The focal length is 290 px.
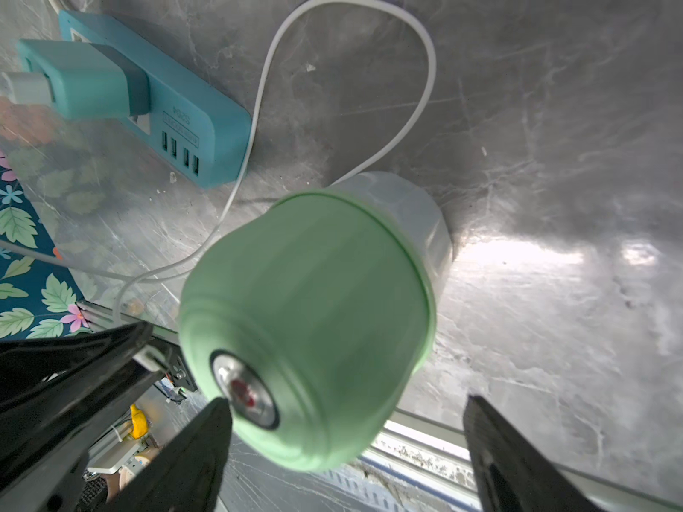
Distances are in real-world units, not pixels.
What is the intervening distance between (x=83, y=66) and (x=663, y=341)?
12.29 inches

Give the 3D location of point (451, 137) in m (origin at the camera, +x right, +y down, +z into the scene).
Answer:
(0.051, -0.051, 0.133)

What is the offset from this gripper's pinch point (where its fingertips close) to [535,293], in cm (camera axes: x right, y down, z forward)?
(9.5, -3.1, 4.6)

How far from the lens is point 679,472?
5.56 inches

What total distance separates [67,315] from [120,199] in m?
0.47

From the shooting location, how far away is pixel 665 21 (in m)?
0.09

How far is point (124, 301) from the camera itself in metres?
0.47

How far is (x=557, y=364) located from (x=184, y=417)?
1.900ft

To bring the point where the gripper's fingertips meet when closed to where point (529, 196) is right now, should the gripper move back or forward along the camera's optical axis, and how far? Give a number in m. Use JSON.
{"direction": "forward", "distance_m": 0.031}

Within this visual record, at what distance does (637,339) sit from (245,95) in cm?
24.0

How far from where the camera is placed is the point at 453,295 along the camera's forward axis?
165 mm

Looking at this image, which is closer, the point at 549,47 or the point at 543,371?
the point at 549,47

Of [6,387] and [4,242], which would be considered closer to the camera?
[6,387]

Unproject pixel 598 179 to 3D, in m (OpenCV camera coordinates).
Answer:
(0.101, -0.028, 0.113)

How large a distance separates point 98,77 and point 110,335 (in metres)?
0.13

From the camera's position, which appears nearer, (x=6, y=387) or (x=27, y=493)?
(x=27, y=493)

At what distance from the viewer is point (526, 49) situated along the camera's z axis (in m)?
0.11

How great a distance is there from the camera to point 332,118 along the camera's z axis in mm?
159

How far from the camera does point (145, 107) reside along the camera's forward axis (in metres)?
0.19

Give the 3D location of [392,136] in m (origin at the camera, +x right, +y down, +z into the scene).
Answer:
(0.026, -0.057, 0.147)

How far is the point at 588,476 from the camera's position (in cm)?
16.7

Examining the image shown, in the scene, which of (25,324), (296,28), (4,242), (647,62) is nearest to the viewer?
(647,62)

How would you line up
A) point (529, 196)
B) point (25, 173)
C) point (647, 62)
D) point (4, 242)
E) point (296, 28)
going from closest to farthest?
point (647, 62)
point (529, 196)
point (296, 28)
point (25, 173)
point (4, 242)

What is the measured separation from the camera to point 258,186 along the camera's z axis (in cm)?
21.0

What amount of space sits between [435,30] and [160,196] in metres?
0.28

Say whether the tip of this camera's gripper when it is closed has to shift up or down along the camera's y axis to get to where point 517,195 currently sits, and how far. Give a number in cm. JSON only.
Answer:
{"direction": "up", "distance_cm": 7.4}

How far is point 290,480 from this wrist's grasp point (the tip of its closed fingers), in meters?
0.38
